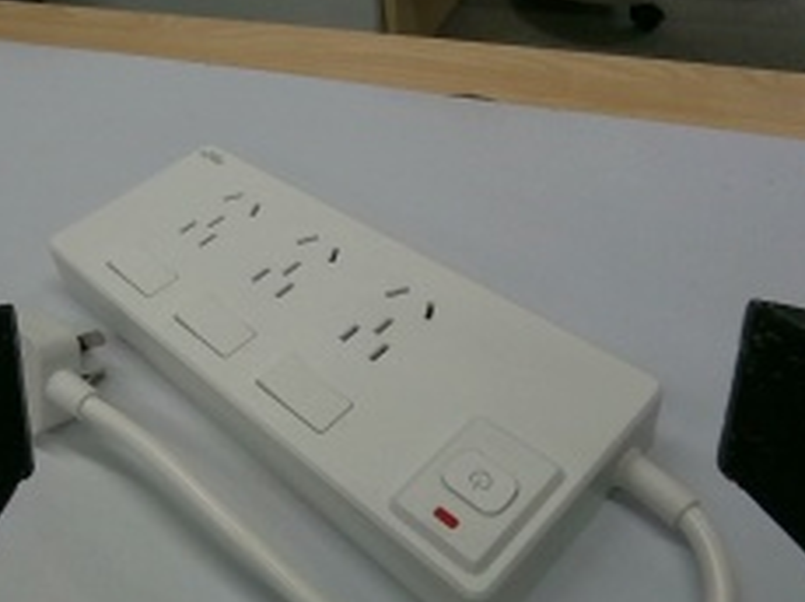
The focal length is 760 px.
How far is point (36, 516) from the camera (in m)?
0.236
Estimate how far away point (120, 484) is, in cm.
24.1
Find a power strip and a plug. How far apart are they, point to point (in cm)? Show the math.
Power strip: pixel (435, 411), depth ≈ 21.5 cm
Plug: pixel (57, 344), depth ≈ 24.5 cm
Gap in the image plane ≈ 11.8 cm
Depth gap = 24.5 − 21.5 = 3.0 cm
Distance = √(gap in the image plane² + depth gap²) = √(11.8² + 3.0²) = 12.2 cm
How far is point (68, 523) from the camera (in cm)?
23.4
